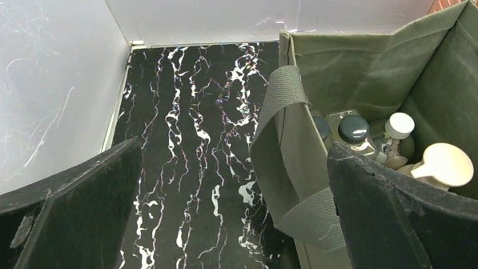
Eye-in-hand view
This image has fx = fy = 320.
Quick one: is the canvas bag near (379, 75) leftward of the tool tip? No.
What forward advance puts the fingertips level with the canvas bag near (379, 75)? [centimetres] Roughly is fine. Approximately 18 centimetres.
